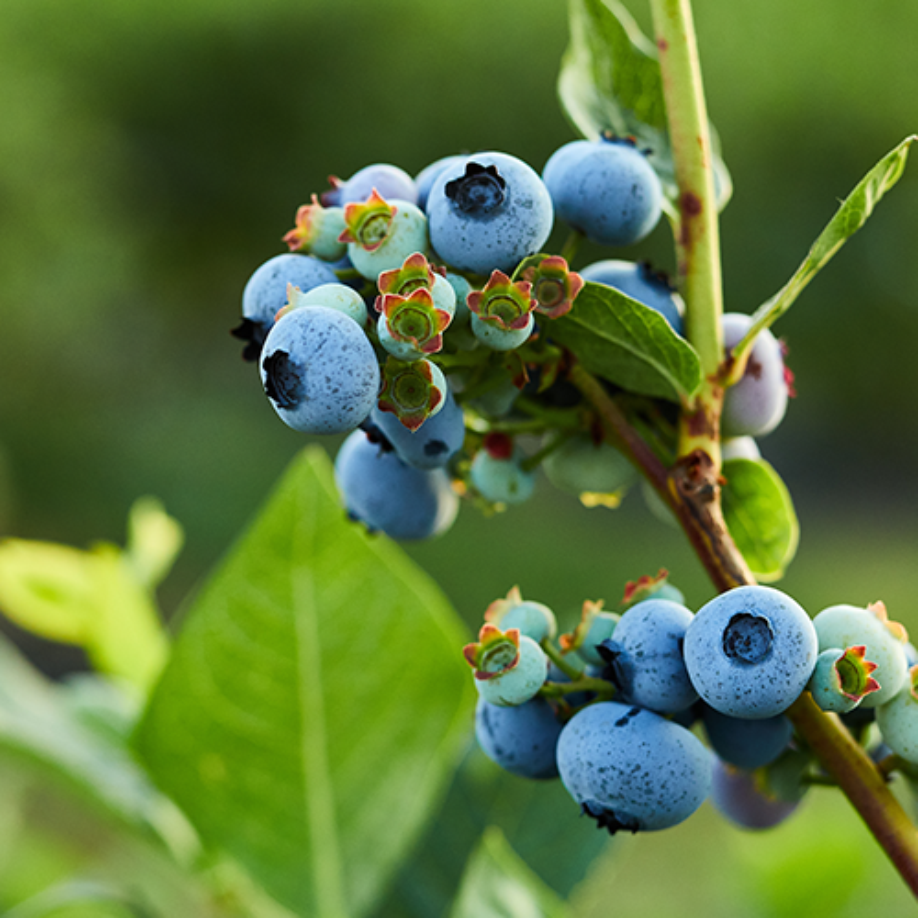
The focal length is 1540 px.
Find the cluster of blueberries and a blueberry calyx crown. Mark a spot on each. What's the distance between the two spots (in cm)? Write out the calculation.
Cluster of blueberries: at (465, 331), depth ≈ 17.4 cm
Blueberry calyx crown: at (478, 190), depth ≈ 16.9 cm
Offset in the image plane ≈ 1.5 cm
Depth offset = 17.4 - 16.9 = 0.5 cm
Straight-line distance = √(offset in the image plane² + depth offset²) = √(1.5² + 0.5²) = 1.6 cm
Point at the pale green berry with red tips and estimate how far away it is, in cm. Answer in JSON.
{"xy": [869, 638], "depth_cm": 16.9}
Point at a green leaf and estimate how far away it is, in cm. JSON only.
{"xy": [628, 344], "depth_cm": 18.0}
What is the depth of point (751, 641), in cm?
16.2
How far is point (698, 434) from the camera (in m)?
0.19
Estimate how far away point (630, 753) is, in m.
0.17
